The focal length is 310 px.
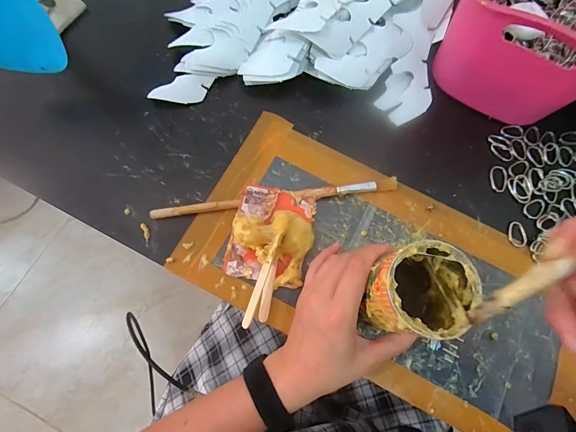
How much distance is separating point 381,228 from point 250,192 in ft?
0.49

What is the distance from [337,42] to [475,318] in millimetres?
333

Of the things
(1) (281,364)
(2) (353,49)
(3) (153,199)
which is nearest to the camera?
(1) (281,364)

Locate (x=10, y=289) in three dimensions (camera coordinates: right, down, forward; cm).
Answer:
(-91.9, 24.5, 102.9)

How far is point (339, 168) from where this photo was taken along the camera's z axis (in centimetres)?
36.7

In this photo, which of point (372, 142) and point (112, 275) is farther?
point (112, 275)

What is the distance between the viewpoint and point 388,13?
1.290 feet

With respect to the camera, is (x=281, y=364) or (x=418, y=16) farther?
(x=418, y=16)

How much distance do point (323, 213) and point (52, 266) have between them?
1.10 m

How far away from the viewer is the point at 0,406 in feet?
3.02

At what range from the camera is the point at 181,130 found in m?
0.38

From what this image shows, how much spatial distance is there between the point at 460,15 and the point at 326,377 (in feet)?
1.33

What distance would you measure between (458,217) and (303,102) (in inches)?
9.15

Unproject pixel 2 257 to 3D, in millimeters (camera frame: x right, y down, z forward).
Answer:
(-966, 139, 1051)

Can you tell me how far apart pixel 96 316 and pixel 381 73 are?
1079 millimetres

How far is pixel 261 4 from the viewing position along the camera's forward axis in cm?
40.3

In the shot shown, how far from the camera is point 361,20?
37.8cm

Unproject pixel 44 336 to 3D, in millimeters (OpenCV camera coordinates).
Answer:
(-768, 380, 980)

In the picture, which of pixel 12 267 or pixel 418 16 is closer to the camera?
pixel 418 16

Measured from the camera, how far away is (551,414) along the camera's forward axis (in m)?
0.19

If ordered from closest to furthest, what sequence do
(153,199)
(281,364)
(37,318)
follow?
(281,364) → (153,199) → (37,318)

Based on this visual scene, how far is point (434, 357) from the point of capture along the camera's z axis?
1.008 feet

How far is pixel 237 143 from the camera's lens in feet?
1.23
